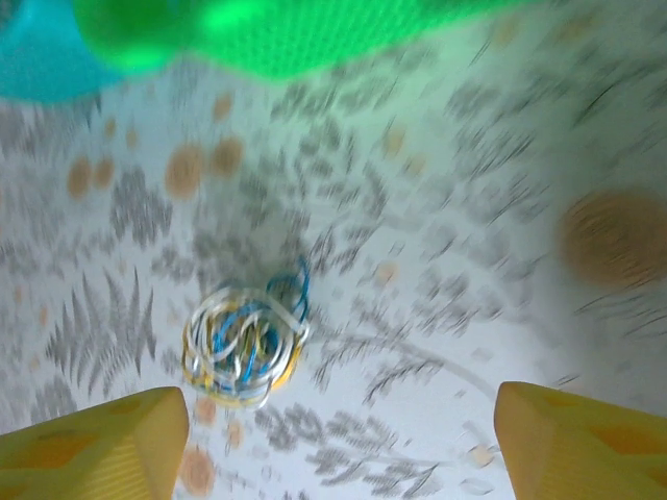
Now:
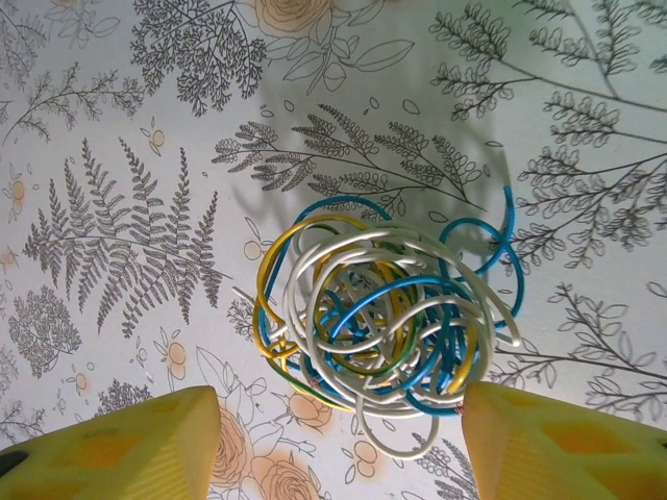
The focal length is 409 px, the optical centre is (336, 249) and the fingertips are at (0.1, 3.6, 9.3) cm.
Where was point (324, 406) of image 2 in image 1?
[212, 404]
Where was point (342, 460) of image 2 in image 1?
[223, 438]
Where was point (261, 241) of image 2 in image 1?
[175, 312]
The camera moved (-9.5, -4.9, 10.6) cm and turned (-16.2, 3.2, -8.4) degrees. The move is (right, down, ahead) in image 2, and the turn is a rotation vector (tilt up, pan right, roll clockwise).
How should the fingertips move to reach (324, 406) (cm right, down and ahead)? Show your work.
Match in image 1: (212, 404)
Lens distortion: small
With the camera's turn undone = (212, 404) rotated by (16.2, -3.2, 8.4) degrees = (182, 263)
Parallax in y = 263 - 406 = -143 px
Pixels from centre = 263 - 249 = 14 px
Depth = (focal length · move down - pixels from centre · move ahead) / parallax = (409 · (-4.9) - 14 · 10.6) / (-143) = (-2004.1 - 148.4) / (-143) = -2152.5 / (-143) = 15.1 cm
Right of the camera = (x - centre x) · depth / focal length = (324 - 336) · 15.1 / 409 = -0.4 cm
Down from the camera = (y - centre y) · depth / focal length = (406 - 249) · 15.1 / 409 = 5.8 cm
Offset = (right, down, depth) - fingertips = (-0.4, 5.8, 15.1) - (0.1, 3.6, 9.3) = (-0.5, 2.2, 5.8) cm
Between the fingers? no
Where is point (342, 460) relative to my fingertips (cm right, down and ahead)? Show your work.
Match in image 1: (223, 438)
Lens distortion: small
With the camera's turn undone = (223, 438) rotated by (16.2, -3.2, 8.4) degrees = (191, 295)
Parallax in y = 295 - 460 = -165 px
Pixels from centre = 295 - 249 = 46 px
Depth = (focal length · move down - pixels from centre · move ahead) / parallax = (409 · (-4.9) - 46 · 10.6) / (-165) = (-2004.1 - 487.6) / (-165) = -2491.7 / (-165) = 15.1 cm
Right of the camera = (x - centre x) · depth / focal length = (342 - 336) · 15.1 / 409 = 0.2 cm
Down from the camera = (y - centre y) · depth / focal length = (460 - 249) · 15.1 / 409 = 7.8 cm
Offset = (right, down, depth) - fingertips = (0.2, 7.8, 15.1) - (0.1, 3.6, 9.3) = (0.1, 4.2, 5.8) cm
Between the fingers? no
